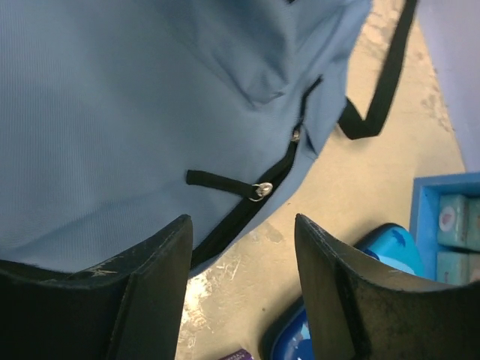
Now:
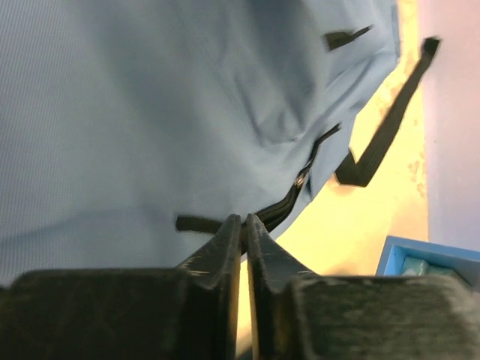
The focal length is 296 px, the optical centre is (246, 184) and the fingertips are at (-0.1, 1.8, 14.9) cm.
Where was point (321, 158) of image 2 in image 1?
[314, 112]
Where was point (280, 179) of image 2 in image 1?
[276, 138]
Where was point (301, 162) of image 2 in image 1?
[294, 118]
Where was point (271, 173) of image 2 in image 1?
[267, 134]
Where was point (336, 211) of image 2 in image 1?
[350, 165]
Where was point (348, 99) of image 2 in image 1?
[327, 50]
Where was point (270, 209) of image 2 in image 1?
[274, 169]
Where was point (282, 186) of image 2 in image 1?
[280, 144]
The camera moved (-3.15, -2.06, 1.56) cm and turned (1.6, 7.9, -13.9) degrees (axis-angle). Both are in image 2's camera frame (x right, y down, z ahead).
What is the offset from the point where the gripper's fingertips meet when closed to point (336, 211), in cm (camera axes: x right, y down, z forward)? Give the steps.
In image 1: (350, 165)
Lens distortion: small
With the camera's turn undone = (350, 165) rotated by (-1.6, -7.9, 13.9) degrees = (307, 194)
Parallax in x = 307 - 336 = -29 px
Pixels from centre = 307 - 246 = 61 px
Depth = (focal length * move right - pixels from centre * move ahead) / parallax = (296 * (-3.15) - 61 * 1.56) / (-29) = (-932.4 - 95.16) / (-29) = -1027.56 / (-29) = 35.4 cm
Right of the camera = (x - centre x) * depth / focal length = (336 - 246) * 35.4 / 296 = 10.8 cm
Down from the camera = (y - centre y) * depth / focal length = (211 - 184) * 35.4 / 296 = 3.2 cm
Offset = (right, down, depth) - fingertips = (10.8, 3.2, 35.4) - (-0.1, 1.8, 14.9) = (10.9, 1.4, 20.5) cm
Would the fingertips close on that exact spot? no
